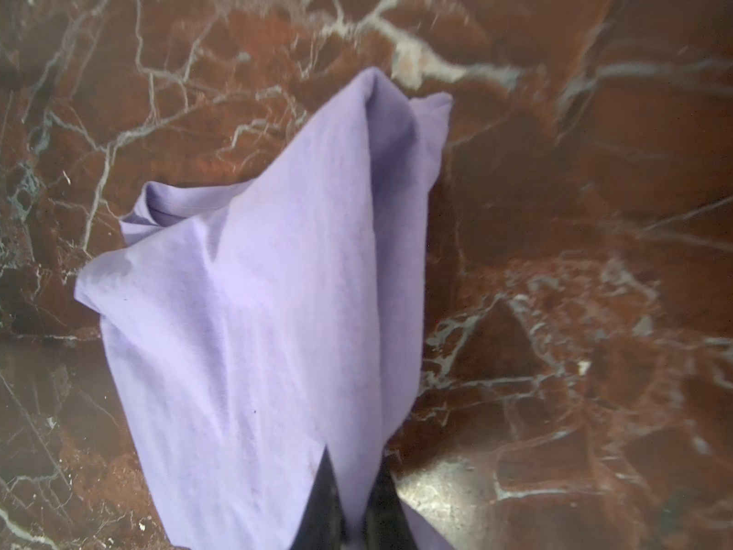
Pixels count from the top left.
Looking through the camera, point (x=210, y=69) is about 198 millimetres away.
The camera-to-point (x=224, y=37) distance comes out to 195 millimetres.
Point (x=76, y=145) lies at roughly 235 millimetres from the camera.
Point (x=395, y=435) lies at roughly 178 millimetres from the camera.
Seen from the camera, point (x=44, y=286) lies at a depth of 254 millimetres.
